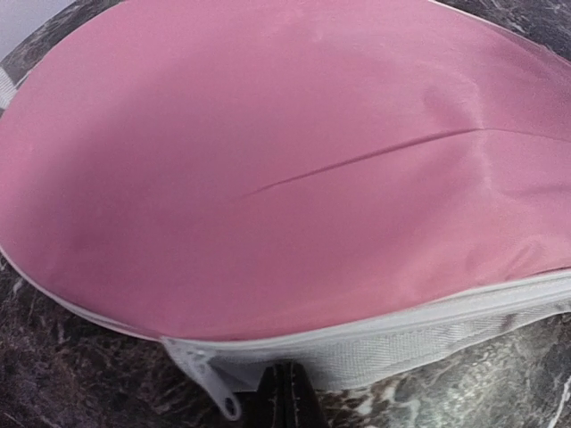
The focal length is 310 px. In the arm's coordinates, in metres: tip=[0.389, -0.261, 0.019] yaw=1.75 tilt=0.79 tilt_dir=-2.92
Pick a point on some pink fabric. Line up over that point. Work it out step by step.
Pink fabric: at (252, 168)
Going straight down, the gripper lands at: (285, 377)
Offset right in the image ≈ -0.012 m
Offset up in the image ≈ 0.074 m
Image right, in the arm's axes = (cos(yaw), sin(yaw)) = (cos(1.75), sin(1.75)) = (-0.178, 0.984)
Image up, in the arm's axes = (-sin(yaw), cos(yaw)) = (-0.984, -0.178)
Move = offset right × image right + offset up × image up = -0.012 × (-0.178, 0.984) + 0.074 × (-0.984, -0.178) = (-0.071, -0.025) m
Goal = tip + move = (0.389, -0.261) + (-0.071, -0.025) = (0.318, -0.286) m
Distance to move = √((-0.071)² + (-0.025)²) = 0.075 m
Already lined up (within 0.02 m)? 0.075 ≥ 0.02, so no
